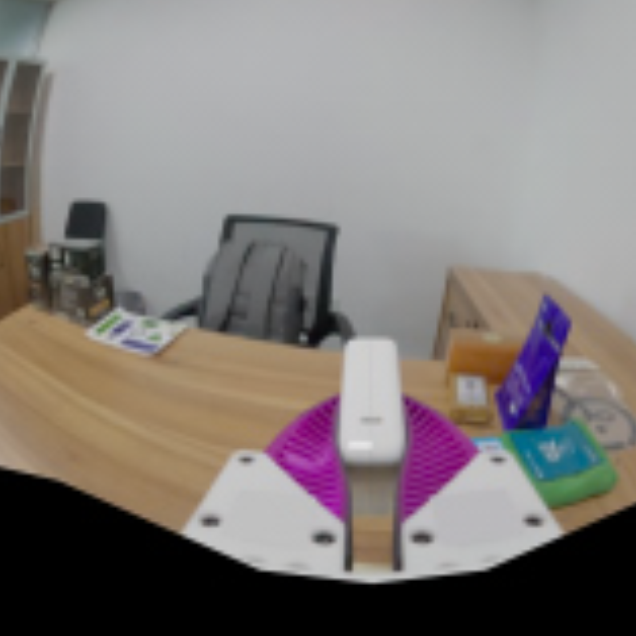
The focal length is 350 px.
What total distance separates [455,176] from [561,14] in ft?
3.34

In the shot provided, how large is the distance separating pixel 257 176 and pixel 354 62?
719 millimetres

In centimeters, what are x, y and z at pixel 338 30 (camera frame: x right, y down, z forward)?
(4.1, -133.6, 126.5)

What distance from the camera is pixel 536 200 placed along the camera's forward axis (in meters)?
1.31

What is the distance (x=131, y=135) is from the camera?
158.8cm

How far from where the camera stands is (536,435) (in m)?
0.40

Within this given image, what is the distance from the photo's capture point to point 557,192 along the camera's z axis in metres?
1.14

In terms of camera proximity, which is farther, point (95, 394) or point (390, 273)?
point (390, 273)

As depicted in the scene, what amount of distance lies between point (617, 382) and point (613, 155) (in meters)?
0.79

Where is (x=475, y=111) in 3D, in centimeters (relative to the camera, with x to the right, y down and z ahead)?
(72.1, -95.7, 133.3)

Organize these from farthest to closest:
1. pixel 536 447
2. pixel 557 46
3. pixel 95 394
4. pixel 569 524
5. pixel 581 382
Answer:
pixel 557 46
pixel 581 382
pixel 95 394
pixel 536 447
pixel 569 524

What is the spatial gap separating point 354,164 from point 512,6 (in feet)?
4.10

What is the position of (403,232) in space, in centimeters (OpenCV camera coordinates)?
(39.9, -39.9, 160.9)

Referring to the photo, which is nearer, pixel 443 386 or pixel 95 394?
pixel 95 394

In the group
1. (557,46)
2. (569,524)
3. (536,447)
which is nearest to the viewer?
(569,524)

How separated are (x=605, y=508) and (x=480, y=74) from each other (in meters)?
1.76

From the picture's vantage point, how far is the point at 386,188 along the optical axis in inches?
60.64

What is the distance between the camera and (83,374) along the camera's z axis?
1.625ft

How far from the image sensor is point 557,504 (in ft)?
0.99

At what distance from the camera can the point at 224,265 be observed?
1.09 metres

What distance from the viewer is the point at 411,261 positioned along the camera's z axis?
5.429ft

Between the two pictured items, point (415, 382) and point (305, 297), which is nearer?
point (415, 382)

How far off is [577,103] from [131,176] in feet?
7.27
